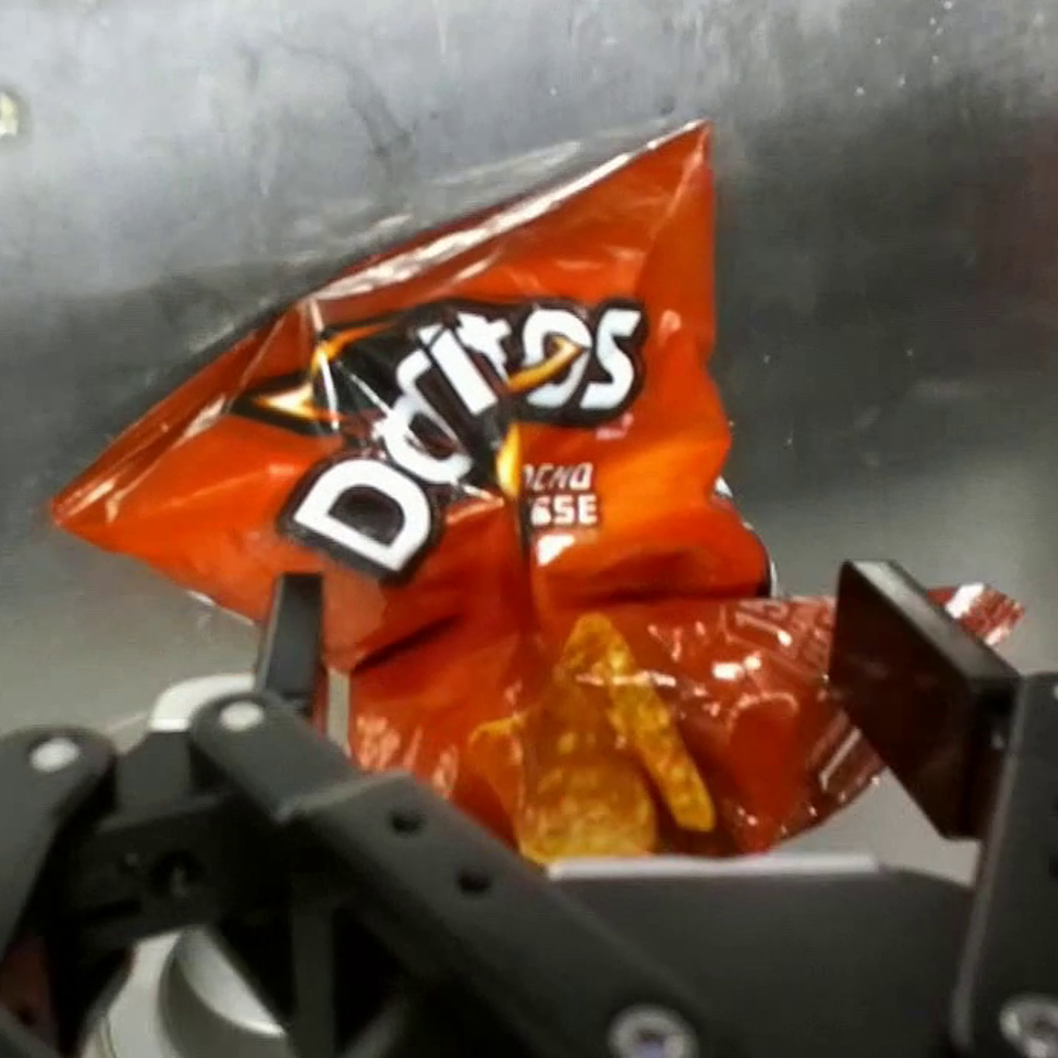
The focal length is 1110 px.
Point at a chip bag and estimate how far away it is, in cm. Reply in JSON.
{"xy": [451, 443], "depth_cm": 17.9}
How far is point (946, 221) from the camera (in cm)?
22.2
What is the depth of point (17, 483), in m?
0.210
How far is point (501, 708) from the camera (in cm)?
17.9
